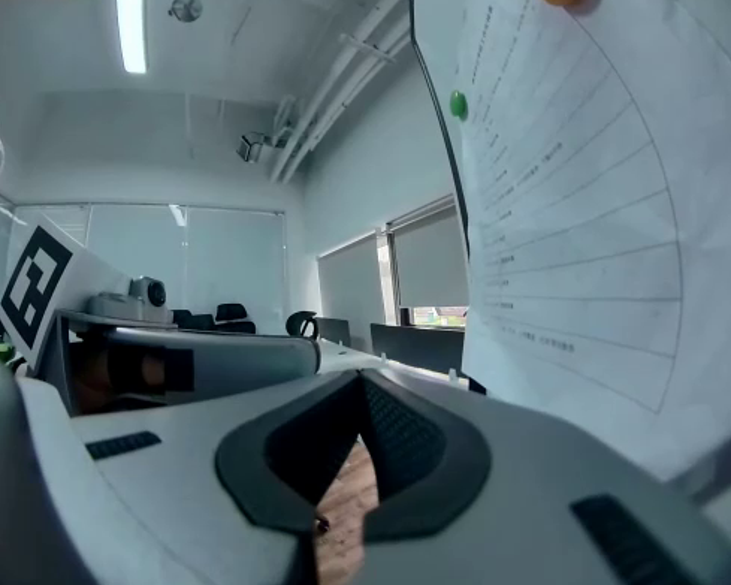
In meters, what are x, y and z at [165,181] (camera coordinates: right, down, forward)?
(-2.165, -1.140, 1.743)

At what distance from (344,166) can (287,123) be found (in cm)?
78.3

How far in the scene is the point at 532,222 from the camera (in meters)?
0.109

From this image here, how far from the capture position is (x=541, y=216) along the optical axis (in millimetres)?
100

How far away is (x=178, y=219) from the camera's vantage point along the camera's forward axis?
186.3 centimetres

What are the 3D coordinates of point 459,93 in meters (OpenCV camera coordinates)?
(0.099, -0.198, 0.168)

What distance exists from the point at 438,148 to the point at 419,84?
0.542 m

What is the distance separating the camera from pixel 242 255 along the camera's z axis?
2260 millimetres

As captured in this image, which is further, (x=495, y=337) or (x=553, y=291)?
(x=495, y=337)

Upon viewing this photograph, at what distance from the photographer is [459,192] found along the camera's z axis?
259 millimetres

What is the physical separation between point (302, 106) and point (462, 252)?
6.148 feet

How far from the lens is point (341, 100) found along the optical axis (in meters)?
1.367

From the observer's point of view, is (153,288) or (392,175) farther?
(392,175)

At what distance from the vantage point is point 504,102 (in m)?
0.106

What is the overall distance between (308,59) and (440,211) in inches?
78.54

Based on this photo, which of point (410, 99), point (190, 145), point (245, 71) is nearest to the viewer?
point (410, 99)

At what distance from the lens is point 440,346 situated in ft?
3.737

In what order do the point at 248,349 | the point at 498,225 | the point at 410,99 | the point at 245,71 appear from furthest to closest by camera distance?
the point at 245,71 > the point at 410,99 > the point at 498,225 > the point at 248,349

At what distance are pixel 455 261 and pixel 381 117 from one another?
1256 millimetres

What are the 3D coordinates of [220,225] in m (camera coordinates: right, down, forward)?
(-1.584, -0.706, 2.118)

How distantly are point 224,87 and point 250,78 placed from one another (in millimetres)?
322

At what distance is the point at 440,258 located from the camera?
138.2 cm

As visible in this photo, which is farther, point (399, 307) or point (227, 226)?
point (227, 226)
